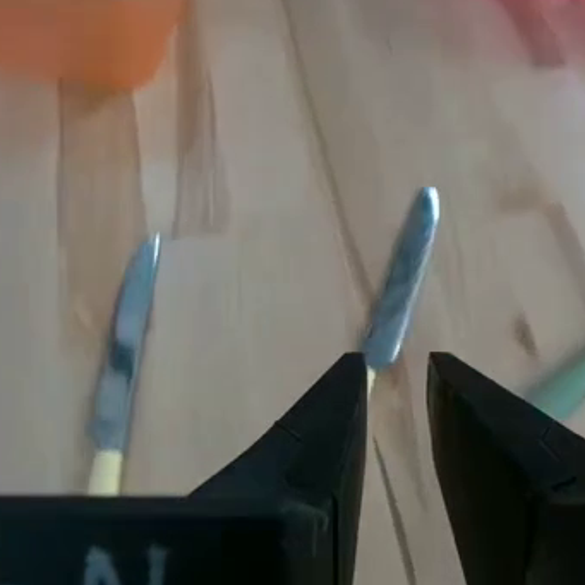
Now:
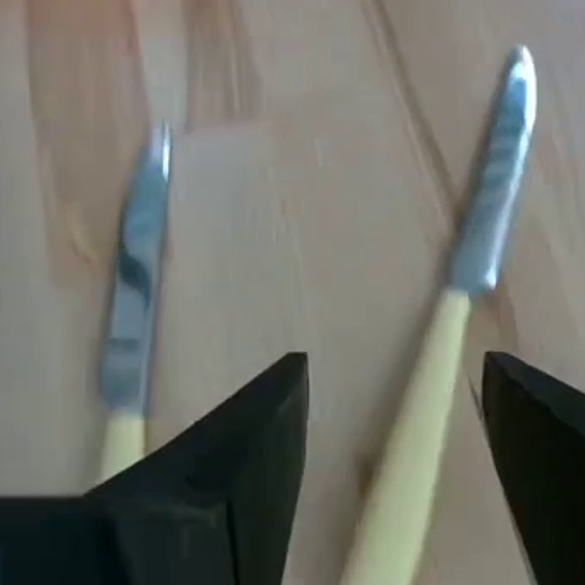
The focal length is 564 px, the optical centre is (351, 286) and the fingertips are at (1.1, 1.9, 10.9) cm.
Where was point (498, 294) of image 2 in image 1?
[398, 369]
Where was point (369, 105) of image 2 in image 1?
[311, 222]
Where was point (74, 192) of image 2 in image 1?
[80, 284]
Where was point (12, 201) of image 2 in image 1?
[35, 290]
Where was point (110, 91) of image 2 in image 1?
[117, 207]
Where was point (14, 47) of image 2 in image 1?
[48, 169]
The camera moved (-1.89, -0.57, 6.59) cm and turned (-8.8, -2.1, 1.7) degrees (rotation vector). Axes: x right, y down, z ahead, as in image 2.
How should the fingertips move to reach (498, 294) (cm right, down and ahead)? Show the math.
Match in image 1: (398, 369)
Lens distortion: small
Corrected for the turn = (398, 369) rotated by (8.8, 2.1, -1.7) degrees = (419, 280)
Disparity in x = 419 - 498 = -79 px
Pixels from centre = 419 - 351 = 68 px
Depth = (focal length · move right - pixels from centre · move ahead) / disparity = (564 · (-1.89) - 68 · 6.59) / (-79) = (-1065.96 - 448.12) / (-79) = -1514.08 / (-79) = 19.2 cm
Right of the camera = (x - centre x) · depth / focal length = (498 - 351) · 19.2 / 564 = 5.0 cm
Down from the camera = (y - centre y) · depth / focal length = (294 - 286) · 19.2 / 564 = 0.3 cm
Offset = (right, down, depth) - fingertips = (5.0, 0.3, 19.2) - (1.1, 1.9, 10.9) = (3.9, -1.6, 8.3) cm
Between the fingers? no
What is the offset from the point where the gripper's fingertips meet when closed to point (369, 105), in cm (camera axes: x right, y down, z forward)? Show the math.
Match in image 1: (311, 222)
Lens distortion: small
Corrected for the turn = (311, 222) rotated by (8.8, 2.1, -1.7) degrees = (328, 133)
Disparity in x = 328 - 369 = -41 px
Pixels from centre = 328 - 351 = -23 px
Depth = (focal length · move right - pixels from centre · move ahead) / disparity = (564 · (-1.89) - (-23) · 6.59) / (-41) = (-1065.96 - (-151.57)) / (-41) = -914.39 / (-41) = 22.3 cm
Right of the camera = (x - centre x) · depth / focal length = (369 - 351) · 22.3 / 564 = 0.7 cm
Down from the camera = (y - centre y) · depth / focal length = (105 - 286) · 22.3 / 564 = -7.2 cm
Offset = (right, down, depth) - fingertips = (0.7, -7.2, 22.3) - (1.1, 1.9, 10.9) = (-0.4, -9.1, 11.4) cm
Between the fingers? no
